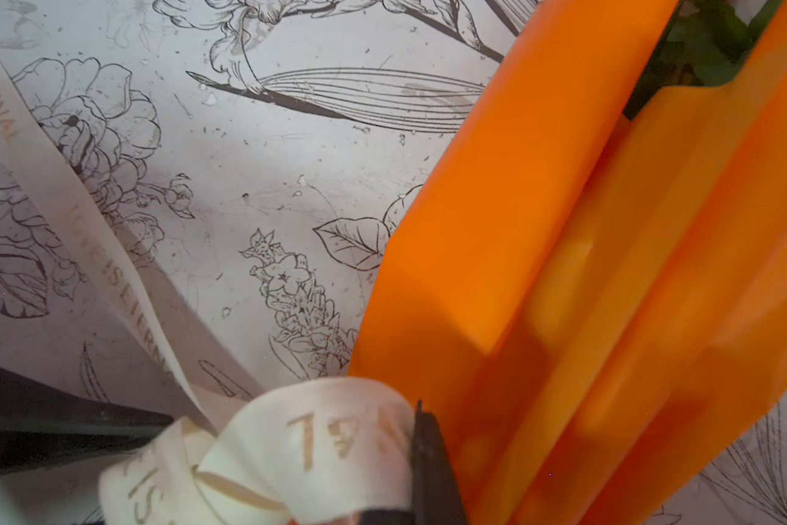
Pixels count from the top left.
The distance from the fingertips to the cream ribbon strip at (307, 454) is 0.027 m.
